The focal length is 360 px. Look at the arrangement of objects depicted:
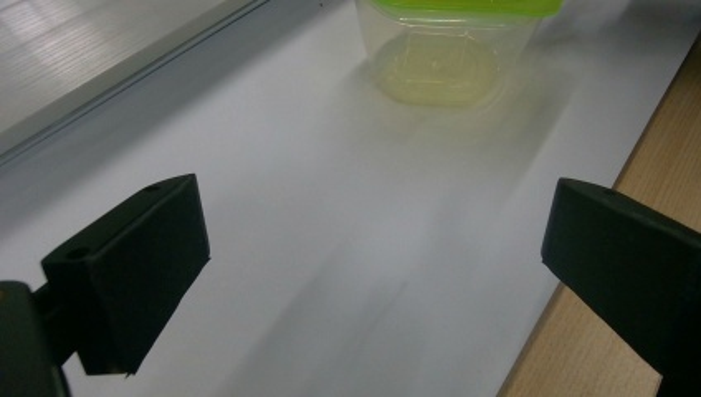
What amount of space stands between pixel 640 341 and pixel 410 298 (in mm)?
78

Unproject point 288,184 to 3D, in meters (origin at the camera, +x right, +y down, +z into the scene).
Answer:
(-0.029, -0.007, 0.166)

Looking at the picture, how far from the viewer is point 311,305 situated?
0.135 m

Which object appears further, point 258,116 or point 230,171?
point 258,116

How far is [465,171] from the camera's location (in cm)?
16.6

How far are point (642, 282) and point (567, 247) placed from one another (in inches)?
0.70

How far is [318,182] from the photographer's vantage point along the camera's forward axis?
0.544ft

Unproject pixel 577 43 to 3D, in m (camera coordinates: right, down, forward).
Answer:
(0.137, -0.094, 0.215)

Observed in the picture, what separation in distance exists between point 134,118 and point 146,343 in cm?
16.2

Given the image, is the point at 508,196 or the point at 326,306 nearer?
the point at 326,306

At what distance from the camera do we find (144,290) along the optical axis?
0.072 meters

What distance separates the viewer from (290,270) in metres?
0.143

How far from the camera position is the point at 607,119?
0.181 m

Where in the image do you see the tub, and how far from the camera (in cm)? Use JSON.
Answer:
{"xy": [447, 57], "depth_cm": 21.3}

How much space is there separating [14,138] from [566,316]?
0.261 m

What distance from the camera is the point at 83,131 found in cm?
19.1

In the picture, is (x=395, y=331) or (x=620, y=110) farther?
(x=620, y=110)

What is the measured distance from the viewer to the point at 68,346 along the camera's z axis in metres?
0.062
